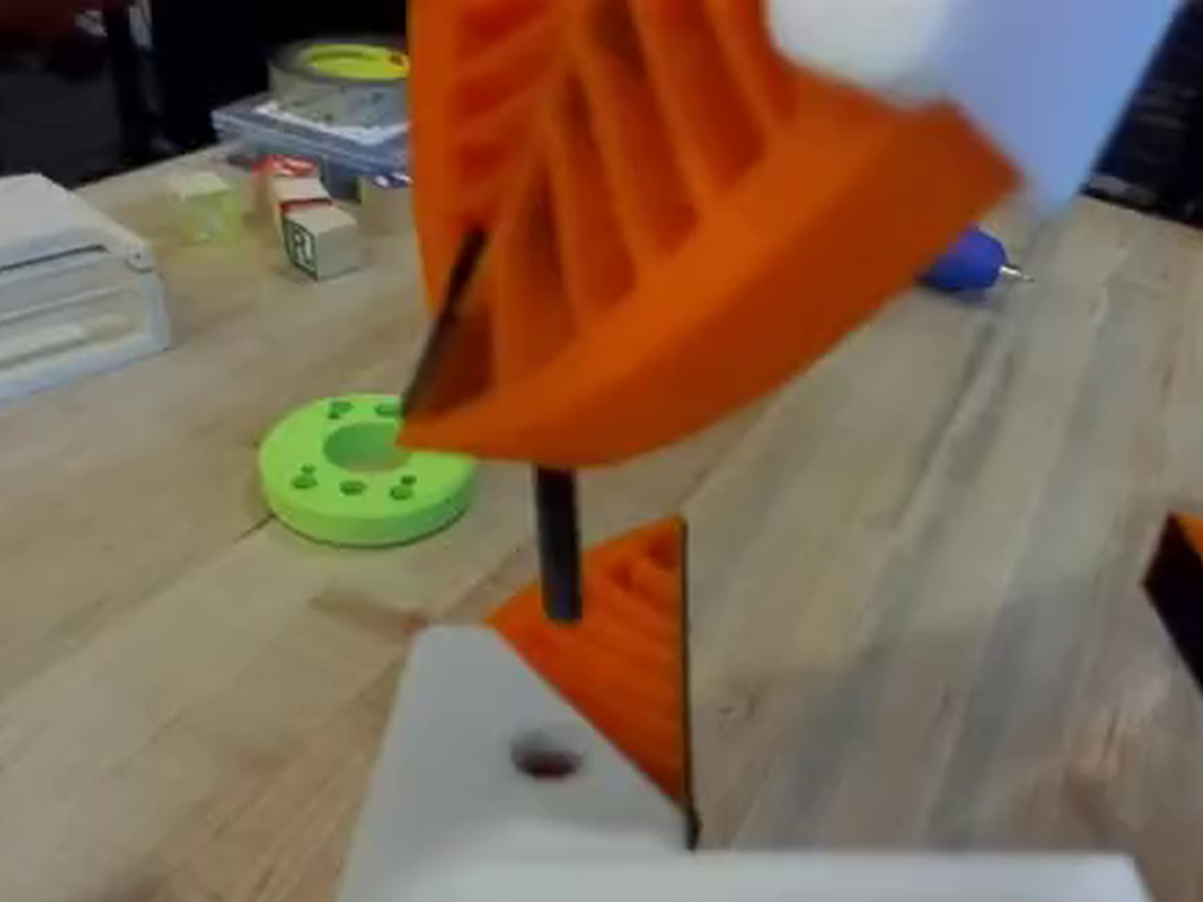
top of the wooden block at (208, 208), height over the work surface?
0.031 m.

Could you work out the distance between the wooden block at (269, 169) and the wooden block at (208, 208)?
0.049 m.

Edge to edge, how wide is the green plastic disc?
0.085 m.

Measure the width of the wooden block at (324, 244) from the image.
0.041 m.

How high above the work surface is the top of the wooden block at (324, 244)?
0.031 m.

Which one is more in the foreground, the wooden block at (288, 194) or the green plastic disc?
The green plastic disc.

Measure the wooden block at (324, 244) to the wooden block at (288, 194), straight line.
0.053 m.

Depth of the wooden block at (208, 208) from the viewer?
0.583 m.

